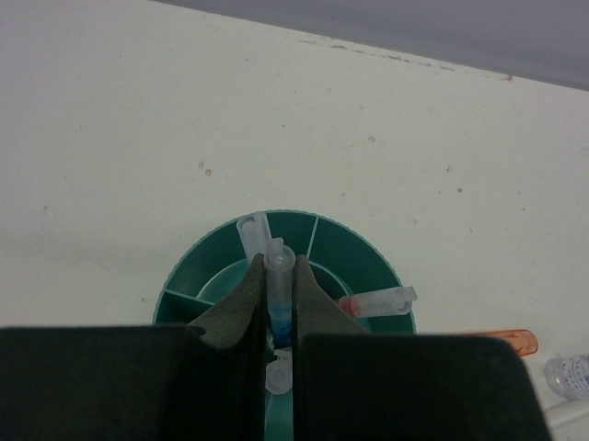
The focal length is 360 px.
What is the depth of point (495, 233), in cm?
35.9
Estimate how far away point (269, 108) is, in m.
0.396
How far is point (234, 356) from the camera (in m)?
0.066
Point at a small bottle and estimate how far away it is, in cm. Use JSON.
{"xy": [565, 372], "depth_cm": 29.0}
